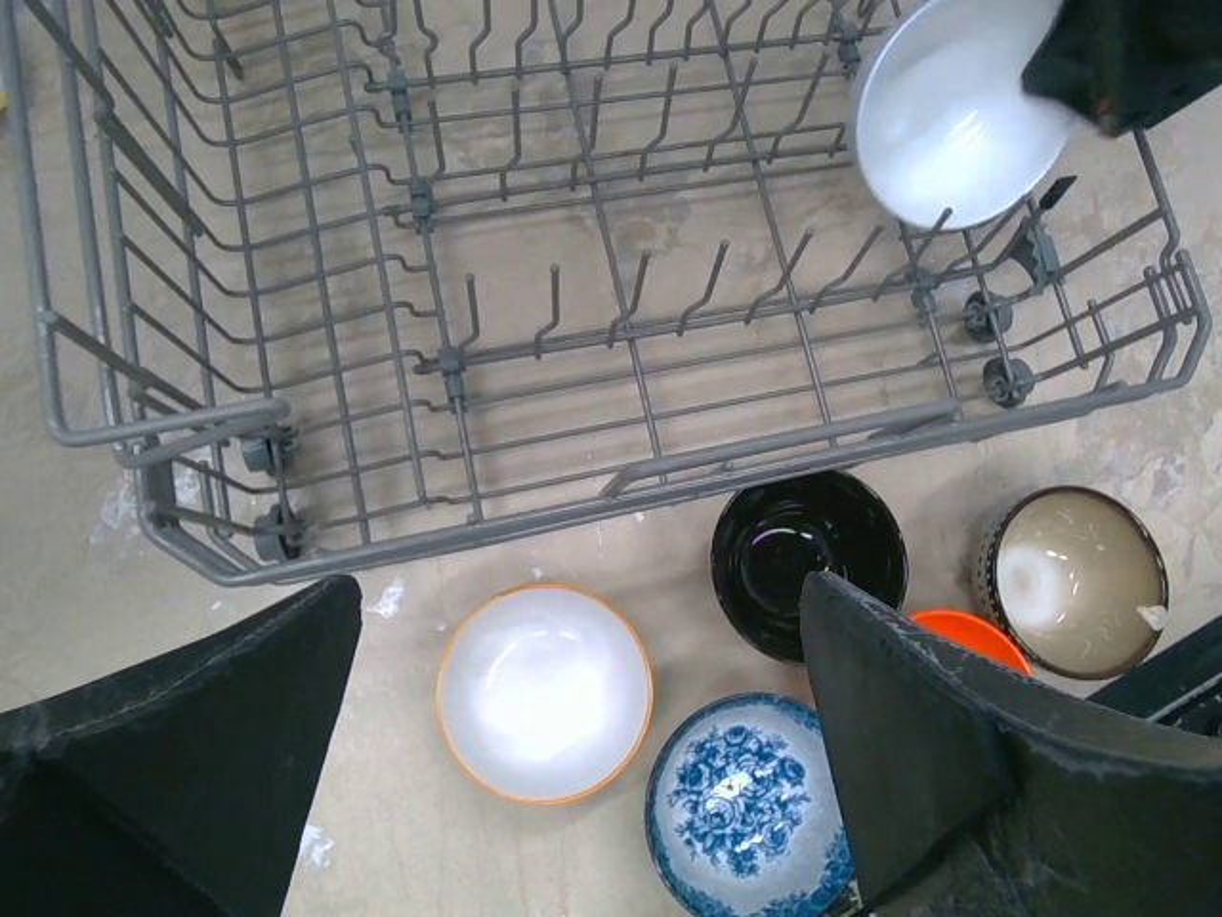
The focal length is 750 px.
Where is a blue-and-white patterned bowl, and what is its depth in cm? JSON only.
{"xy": [745, 830], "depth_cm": 42.4}
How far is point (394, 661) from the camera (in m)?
0.429
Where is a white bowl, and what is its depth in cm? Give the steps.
Pixel: (545, 682)
Opposite edges: (510, 796), (578, 591)
Apparent size = sqrt((578 - 510)^2 + (796 - 591)^2) = 216 px
Real size ≈ 11.1 cm
Depth = focal length * real size / apparent size = 750 * 11.1 / 216 = 38.5 cm
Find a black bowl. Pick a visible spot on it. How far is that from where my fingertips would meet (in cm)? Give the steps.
Where the fingertips would meet: at (579, 590), depth ≈ 14.8 cm
Black bowl: at (787, 530), depth ≈ 45.5 cm
Ahead = object depth - fingertip depth = 45.5 - 14.8 = 30.7 cm
Right of the fingertips ≈ 11.0 cm
Down from the fingertips ≈ 1.5 cm
Total distance = sqrt(ahead^2 + right^2 + down^2) = sqrt(30.7^2 + 11.0^2 + 1.5^2) = 32.6 cm
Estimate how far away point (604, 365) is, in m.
0.479
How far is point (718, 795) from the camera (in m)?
0.428
